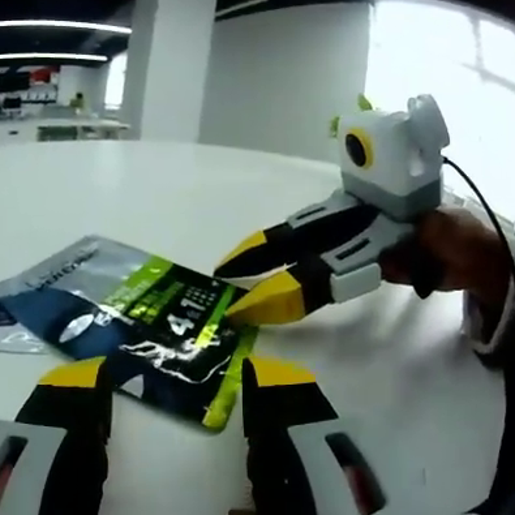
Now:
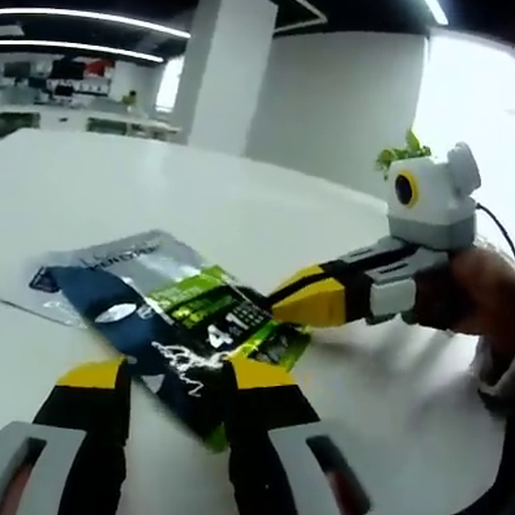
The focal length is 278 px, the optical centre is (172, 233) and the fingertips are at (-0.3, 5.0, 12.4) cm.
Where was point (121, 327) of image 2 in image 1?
[85, 340]
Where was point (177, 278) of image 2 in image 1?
[124, 276]
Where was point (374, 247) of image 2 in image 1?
[326, 204]
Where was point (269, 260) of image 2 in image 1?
[218, 237]
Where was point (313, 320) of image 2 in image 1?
[273, 319]
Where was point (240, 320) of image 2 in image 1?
[195, 302]
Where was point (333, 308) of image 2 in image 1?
[291, 305]
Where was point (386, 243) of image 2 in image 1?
[340, 199]
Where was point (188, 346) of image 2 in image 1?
[155, 341]
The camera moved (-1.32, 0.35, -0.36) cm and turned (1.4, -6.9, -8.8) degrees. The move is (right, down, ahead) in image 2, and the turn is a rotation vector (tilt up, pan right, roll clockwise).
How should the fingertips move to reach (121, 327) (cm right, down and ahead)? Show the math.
In image 1: (85, 340)
Lens distortion: too large to triangulate
Depth ≈ 13.9 cm
Right of the camera ≈ -2.6 cm
Down from the camera ≈ 5.0 cm
Offset = (right, down, depth) - fingertips = (-2.6, 5.0, 13.9) - (-0.3, 5.0, 12.4) = (-2.3, 0.0, 1.5) cm
Between the fingers? maybe
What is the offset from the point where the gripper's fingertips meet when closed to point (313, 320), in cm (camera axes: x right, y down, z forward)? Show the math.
In image 1: (273, 319)
Lens distortion: too large to triangulate
Depth ≈ 14.5 cm
Right of the camera ≈ 8.5 cm
Down from the camera ≈ 5.2 cm
Offset = (right, down, depth) - fingertips = (8.5, 5.2, 14.5) - (-0.3, 5.0, 12.4) = (8.8, 0.2, 2.1) cm
Between the fingers? no
